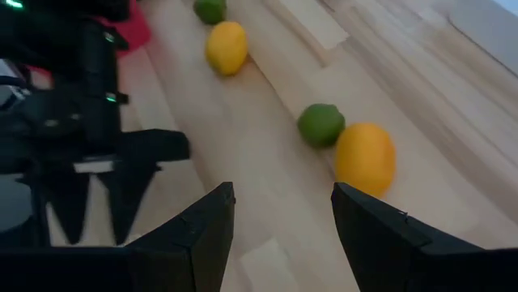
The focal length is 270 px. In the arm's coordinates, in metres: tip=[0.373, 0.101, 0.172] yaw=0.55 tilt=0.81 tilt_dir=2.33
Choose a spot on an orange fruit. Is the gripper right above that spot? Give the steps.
Orange fruit: pixel (365, 156)
Spot straight below the gripper: (309, 236)
Error right in the picture ≈ 0.057 m
Error up in the picture ≈ 0.064 m
Picture right, in the arm's axes = (cos(yaw), sin(yaw)) = (cos(0.55), sin(0.55)) = (0.853, 0.523)
Picture up, in the arm's axes = (-sin(yaw), cos(yaw)) = (-0.523, 0.853)
Move = error right × picture right + error up × picture up = 0.057 × (0.853, 0.523) + 0.064 × (-0.523, 0.853) = (0.015, 0.084) m
Goal = tip + move = (0.373, 0.101) + (0.015, 0.084) = (0.388, 0.185) m
Length of the move = √(0.015² + 0.084²) = 0.085 m
Lined up (within 0.02 m)? 0.085 ≥ 0.02, so no
